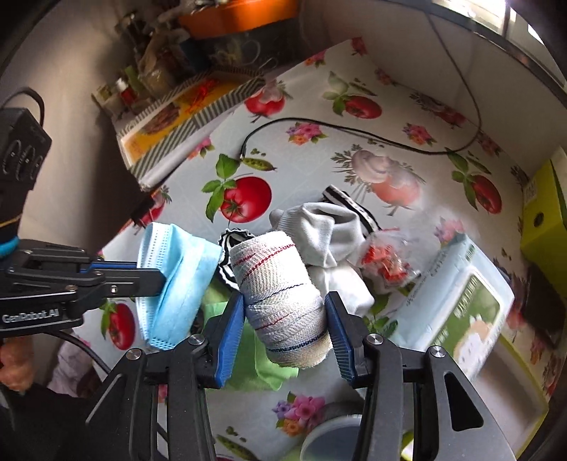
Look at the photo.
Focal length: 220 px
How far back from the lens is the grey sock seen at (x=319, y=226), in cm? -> approximately 18.0 centimetres
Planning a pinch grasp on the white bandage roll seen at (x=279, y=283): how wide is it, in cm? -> approximately 4.1 centimetres
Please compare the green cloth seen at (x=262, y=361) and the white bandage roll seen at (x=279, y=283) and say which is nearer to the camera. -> the white bandage roll
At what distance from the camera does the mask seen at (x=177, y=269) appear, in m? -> approximately 0.129 metres
